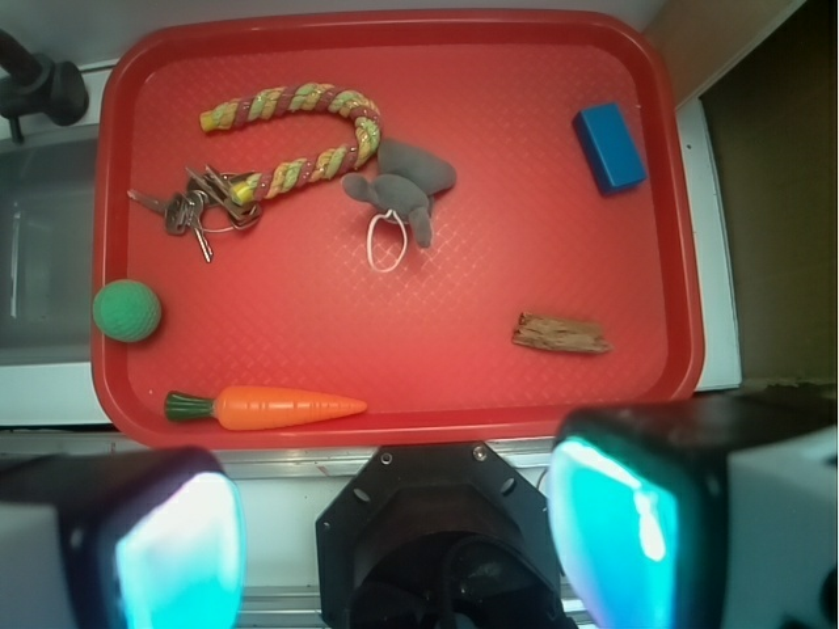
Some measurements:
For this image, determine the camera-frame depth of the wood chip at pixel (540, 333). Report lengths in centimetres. I'd say 28.3 centimetres.
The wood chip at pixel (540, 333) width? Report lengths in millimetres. Something like 21 millimetres.
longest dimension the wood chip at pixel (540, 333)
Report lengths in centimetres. 6.0 centimetres end to end.
